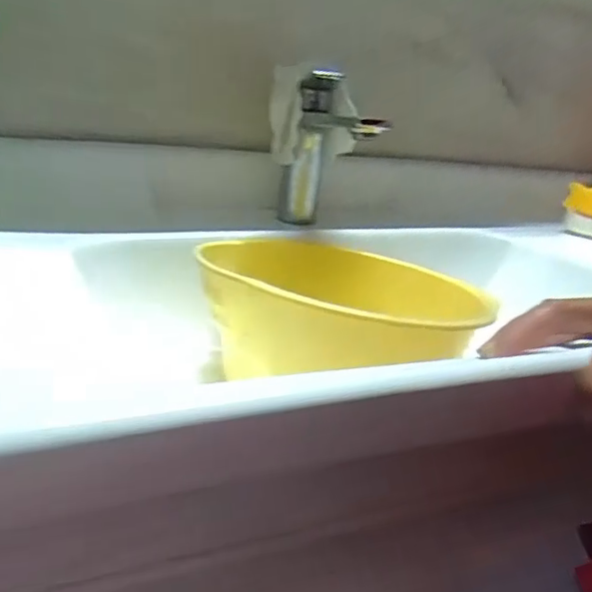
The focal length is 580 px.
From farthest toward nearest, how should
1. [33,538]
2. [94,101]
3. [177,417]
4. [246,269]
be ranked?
1. [94,101]
2. [246,269]
3. [33,538]
4. [177,417]

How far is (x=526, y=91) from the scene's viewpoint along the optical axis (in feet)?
2.839

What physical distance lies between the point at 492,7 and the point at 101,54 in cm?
49.5

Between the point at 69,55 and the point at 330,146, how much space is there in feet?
0.973

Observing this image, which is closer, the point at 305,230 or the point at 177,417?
the point at 177,417

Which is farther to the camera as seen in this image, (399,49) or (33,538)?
(399,49)

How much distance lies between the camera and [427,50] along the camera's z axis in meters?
0.757

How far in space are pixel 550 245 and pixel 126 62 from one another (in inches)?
21.59

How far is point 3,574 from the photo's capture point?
23.8 centimetres

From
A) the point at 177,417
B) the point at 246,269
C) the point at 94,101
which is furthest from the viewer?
the point at 94,101

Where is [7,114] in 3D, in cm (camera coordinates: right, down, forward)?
(-29.0, -18.3, 56.7)

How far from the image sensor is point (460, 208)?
776 millimetres

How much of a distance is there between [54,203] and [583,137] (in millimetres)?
803

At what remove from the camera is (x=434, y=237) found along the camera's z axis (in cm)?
69.5

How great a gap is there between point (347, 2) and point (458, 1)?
0.549ft

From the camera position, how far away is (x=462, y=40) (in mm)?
769

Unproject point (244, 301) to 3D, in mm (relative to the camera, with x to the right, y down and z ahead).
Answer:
(-39, 4, 423)

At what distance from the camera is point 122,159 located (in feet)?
1.954

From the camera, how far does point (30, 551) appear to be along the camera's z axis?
24.6cm

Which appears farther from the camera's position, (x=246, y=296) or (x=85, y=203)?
(x=85, y=203)

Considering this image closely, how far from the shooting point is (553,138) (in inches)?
36.35

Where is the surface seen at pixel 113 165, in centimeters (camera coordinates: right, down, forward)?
(-19.1, -13.7, 59.3)

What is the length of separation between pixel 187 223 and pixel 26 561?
0.442m
